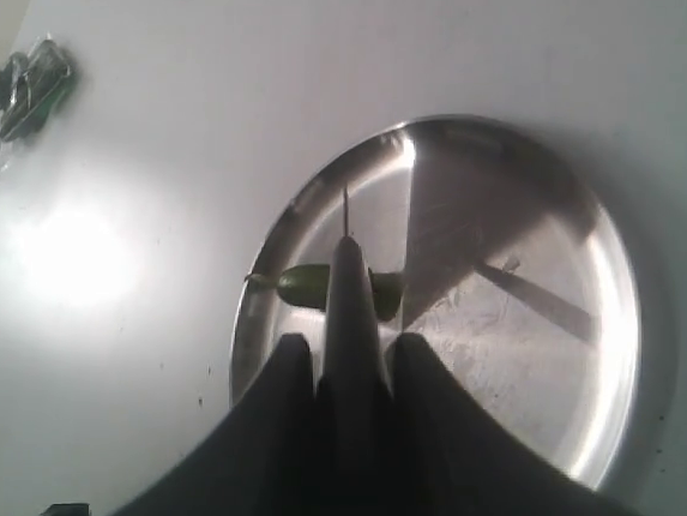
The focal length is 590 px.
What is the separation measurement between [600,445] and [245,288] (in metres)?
0.25

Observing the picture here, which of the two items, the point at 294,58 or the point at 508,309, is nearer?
the point at 508,309

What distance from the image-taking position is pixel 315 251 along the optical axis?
416mm

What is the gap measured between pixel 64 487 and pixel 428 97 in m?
0.45

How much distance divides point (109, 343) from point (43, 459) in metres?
0.12

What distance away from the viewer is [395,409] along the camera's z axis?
0.299 feet

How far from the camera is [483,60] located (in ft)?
1.25

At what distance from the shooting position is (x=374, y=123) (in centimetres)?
42.3

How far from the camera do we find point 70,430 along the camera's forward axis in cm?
54.7

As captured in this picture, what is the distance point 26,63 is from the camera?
819mm

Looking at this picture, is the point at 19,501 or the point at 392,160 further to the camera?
the point at 19,501

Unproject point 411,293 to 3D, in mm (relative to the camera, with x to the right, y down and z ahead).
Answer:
(41, 21, 359)

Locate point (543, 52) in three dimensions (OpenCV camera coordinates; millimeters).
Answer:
(120, -124, 354)

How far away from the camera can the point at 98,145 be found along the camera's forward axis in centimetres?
68.8

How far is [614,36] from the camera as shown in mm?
329

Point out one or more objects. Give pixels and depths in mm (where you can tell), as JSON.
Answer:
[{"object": "crumpled clear wrapper", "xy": [20, 94]}, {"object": "vegetable", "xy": [302, 286], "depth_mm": 386}, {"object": "knife", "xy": [348, 293]}]

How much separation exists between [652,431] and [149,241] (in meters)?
0.45

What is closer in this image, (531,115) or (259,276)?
(531,115)
